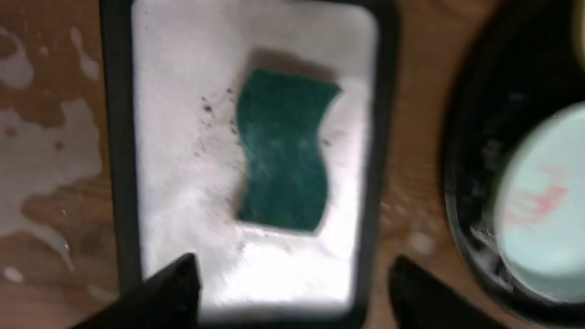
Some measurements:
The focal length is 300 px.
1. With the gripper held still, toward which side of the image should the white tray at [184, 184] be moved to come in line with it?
right
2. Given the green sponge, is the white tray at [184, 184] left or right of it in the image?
left
